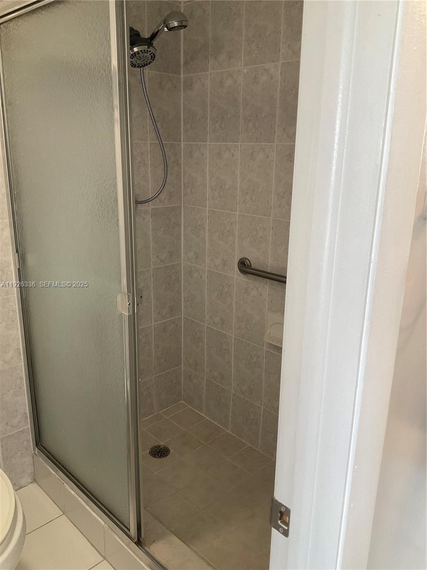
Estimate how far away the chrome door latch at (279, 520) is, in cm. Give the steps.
Endpoints: (272, 498), (287, 537)
Actual span ≈ 6.6 cm
Span in the image = √((287 − 272)² + (537 − 498)²) = 42 px
Focal length ≈ 480 px
Depth = focal length × actual span / span in the image = 480 × 6.6 / 42 = 75.4 cm
